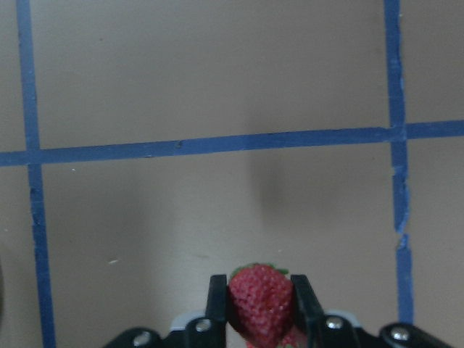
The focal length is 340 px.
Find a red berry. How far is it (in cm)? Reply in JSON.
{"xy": [259, 289], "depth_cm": 13.3}
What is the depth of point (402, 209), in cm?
21.0
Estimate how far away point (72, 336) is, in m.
0.228
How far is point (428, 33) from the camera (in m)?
0.206
